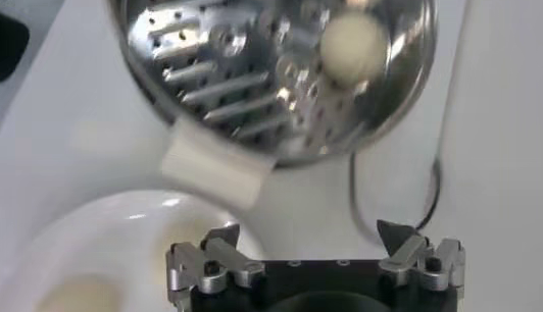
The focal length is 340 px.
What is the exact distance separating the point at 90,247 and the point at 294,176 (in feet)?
0.885

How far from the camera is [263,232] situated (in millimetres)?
469

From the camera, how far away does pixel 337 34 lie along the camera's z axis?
13.21 inches

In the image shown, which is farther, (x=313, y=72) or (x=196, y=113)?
(x=313, y=72)

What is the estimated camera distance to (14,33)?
2.818 ft

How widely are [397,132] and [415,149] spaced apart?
43mm

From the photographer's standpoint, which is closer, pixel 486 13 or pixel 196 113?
pixel 196 113

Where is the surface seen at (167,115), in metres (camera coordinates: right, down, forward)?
(-0.090, -0.035, 0.301)

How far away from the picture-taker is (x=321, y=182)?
19.54 inches

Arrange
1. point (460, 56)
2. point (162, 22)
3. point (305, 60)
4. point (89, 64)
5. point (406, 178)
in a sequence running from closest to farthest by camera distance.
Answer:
point (162, 22), point (305, 60), point (89, 64), point (406, 178), point (460, 56)

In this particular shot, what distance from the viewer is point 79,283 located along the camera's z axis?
1.334ft

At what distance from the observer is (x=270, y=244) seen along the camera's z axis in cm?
46.9

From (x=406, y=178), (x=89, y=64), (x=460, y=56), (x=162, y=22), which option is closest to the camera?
(x=162, y=22)

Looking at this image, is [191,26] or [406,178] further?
[406,178]

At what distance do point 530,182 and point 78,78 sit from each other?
74.7 cm

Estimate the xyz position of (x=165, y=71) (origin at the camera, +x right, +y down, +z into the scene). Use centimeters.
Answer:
(-9.7, -7.8, 31.8)

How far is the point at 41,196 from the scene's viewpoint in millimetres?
415

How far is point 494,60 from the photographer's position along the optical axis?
0.596 m

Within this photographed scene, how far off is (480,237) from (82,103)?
0.633 m

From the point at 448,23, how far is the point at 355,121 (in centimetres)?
39.1

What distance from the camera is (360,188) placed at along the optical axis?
0.508 meters

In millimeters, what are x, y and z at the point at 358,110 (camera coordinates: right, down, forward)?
(95, -49, 357)

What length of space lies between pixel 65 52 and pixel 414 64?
420 millimetres
